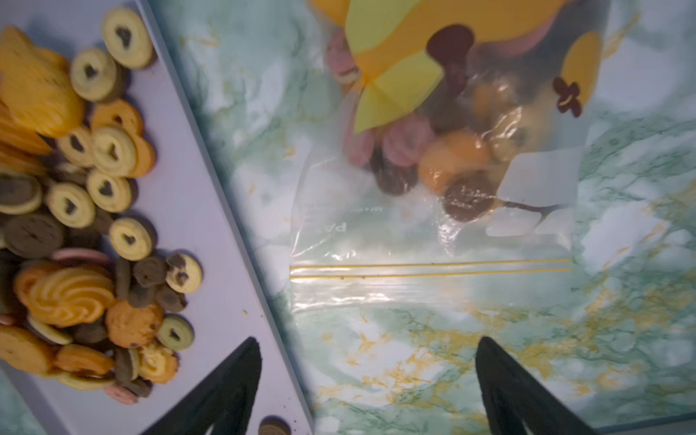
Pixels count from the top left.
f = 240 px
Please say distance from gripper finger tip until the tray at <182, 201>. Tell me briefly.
I'd put it at 16.5cm.

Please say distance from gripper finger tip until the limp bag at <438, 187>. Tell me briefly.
I'd put it at 10.8cm.

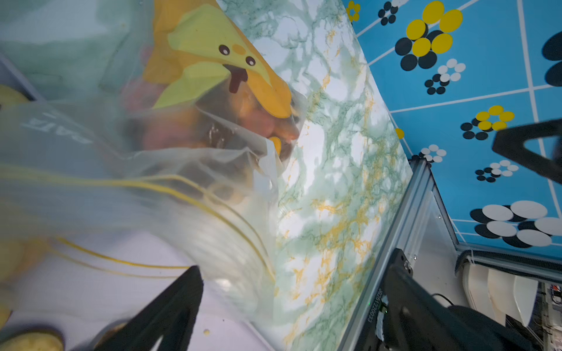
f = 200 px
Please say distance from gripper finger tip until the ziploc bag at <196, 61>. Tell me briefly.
I'd put it at 17.5cm.

